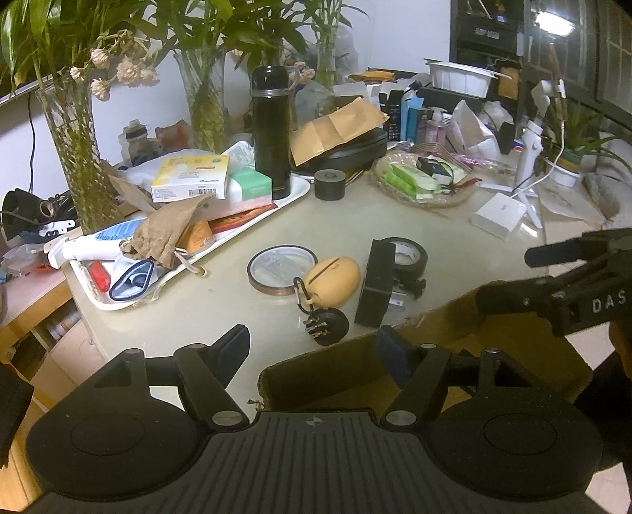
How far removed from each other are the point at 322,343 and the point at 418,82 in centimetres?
89.4

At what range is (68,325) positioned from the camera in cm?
53.5

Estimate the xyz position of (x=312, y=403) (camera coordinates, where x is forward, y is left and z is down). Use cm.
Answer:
(22.1, 0.1, 11.3)

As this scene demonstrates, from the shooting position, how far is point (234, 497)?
0.037 meters

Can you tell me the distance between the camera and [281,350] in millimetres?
276

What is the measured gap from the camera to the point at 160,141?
0.731 m

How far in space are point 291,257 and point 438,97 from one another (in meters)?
0.750

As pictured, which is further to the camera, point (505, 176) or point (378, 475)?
point (505, 176)

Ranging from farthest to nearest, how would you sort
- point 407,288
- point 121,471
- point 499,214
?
point 499,214 → point 407,288 → point 121,471

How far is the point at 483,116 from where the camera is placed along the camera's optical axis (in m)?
0.848

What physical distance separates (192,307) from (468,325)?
30.0 cm

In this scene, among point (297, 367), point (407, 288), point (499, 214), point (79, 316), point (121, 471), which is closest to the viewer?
point (121, 471)

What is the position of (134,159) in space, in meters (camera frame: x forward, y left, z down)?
(0.703, 0.523, -0.305)

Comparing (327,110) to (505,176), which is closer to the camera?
(505,176)

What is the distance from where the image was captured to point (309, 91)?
0.749m

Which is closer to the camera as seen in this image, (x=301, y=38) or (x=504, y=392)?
(x=504, y=392)

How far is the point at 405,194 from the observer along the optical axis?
50.8 centimetres

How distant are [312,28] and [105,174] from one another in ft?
2.094

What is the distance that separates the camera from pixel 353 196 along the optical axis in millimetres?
543

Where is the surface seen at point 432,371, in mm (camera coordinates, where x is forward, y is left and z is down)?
(81, -37, 33)

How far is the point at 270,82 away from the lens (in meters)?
0.395

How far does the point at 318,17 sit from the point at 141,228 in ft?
2.421

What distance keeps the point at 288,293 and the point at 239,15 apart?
0.489 meters
